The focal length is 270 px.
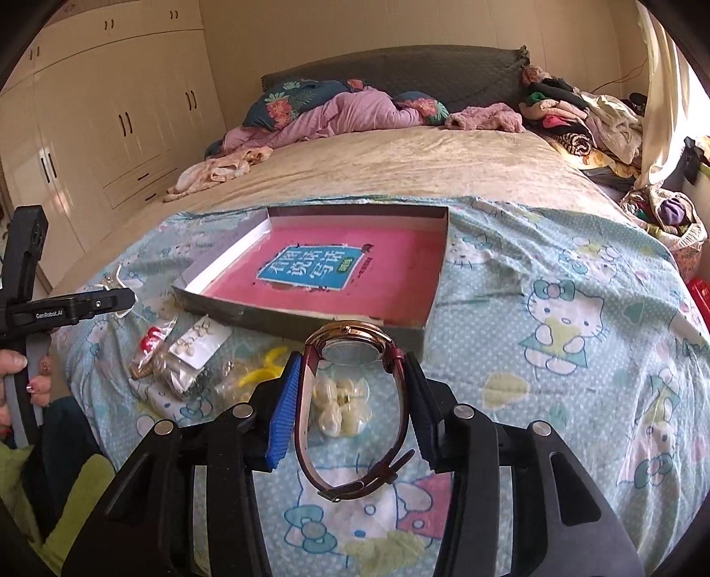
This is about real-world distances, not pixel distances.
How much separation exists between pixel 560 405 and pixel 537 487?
152 mm

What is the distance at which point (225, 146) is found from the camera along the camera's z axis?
4.011ft

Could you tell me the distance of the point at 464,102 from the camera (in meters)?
1.410

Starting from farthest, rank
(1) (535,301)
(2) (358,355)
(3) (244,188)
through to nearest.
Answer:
(3) (244,188) → (1) (535,301) → (2) (358,355)

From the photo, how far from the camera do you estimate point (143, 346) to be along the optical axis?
23.0cm

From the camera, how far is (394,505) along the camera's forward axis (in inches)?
5.08

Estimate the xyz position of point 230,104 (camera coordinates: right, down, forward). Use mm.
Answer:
(-1293, -1978, 2168)

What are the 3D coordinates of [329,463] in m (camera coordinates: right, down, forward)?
(-0.016, 0.118, 0.160)

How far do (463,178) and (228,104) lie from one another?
285.2 cm

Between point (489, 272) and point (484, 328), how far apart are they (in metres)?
0.088

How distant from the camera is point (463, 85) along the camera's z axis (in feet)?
4.425

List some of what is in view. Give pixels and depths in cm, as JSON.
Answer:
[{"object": "pink book", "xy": [355, 270], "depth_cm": 30.6}, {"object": "red-strapped watch", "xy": [351, 350], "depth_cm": 11.9}, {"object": "bed", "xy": [554, 283], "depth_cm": 21.9}, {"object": "shallow box", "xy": [310, 317], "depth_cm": 20.5}]

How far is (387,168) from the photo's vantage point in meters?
0.625

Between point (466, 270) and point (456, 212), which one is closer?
point (466, 270)

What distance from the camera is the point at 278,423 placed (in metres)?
0.070

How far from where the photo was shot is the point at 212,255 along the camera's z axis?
1.143 ft

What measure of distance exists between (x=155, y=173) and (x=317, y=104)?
1.616m

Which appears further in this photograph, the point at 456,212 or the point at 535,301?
the point at 456,212
